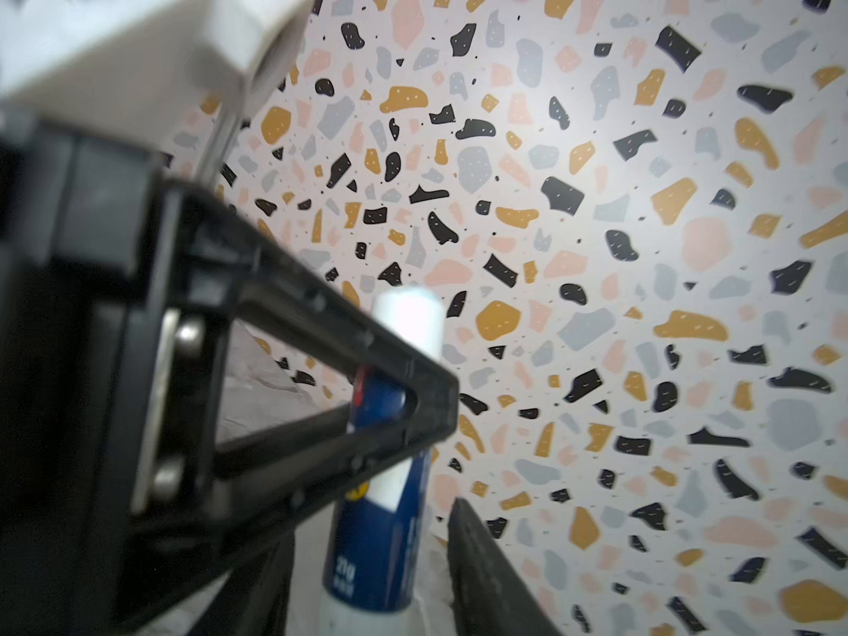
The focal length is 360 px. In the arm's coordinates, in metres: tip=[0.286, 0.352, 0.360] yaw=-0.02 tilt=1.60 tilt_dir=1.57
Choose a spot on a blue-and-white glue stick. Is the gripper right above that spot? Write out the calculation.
Blue-and-white glue stick: pixel (378, 513)
Going straight down, the gripper lands at: (368, 519)
Offset right in the picture ≈ -0.001 m
Offset up in the picture ≈ -0.003 m
Picture right, in the arm's axes = (cos(yaw), sin(yaw)) = (cos(-0.02), sin(-0.02)) = (1.000, -0.020)
Picture up, in the arm's axes = (-sin(yaw), cos(yaw)) = (0.020, 1.000)
Move = offset right × picture right + offset up × picture up = -0.001 × (1.000, -0.020) + (-0.003) × (0.020, 1.000) = (-0.001, -0.003) m
Goal = tip + move = (0.286, 0.352) + (-0.001, -0.003) = (0.285, 0.349) m
Length of the move = √((-0.001)² + (-0.003)²) = 0.003 m
Lined up (within 0.02 m)? 0.003 < 0.02, so yes
